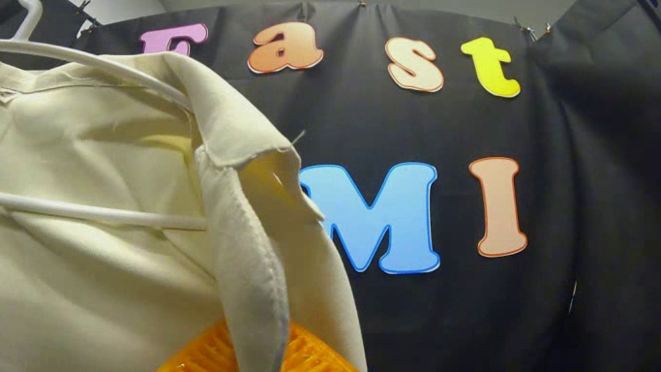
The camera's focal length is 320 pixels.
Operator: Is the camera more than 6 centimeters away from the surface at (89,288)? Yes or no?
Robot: Yes
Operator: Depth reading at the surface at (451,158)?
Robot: 77.7 centimeters
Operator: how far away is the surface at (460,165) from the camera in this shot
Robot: 77.3 centimeters
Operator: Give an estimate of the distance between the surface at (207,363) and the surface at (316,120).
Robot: 75.5 centimeters
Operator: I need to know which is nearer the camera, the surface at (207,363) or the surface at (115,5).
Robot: The surface at (207,363)
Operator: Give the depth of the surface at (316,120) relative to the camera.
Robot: 79.5 centimeters
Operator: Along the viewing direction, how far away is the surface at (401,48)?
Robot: 87.7 centimeters
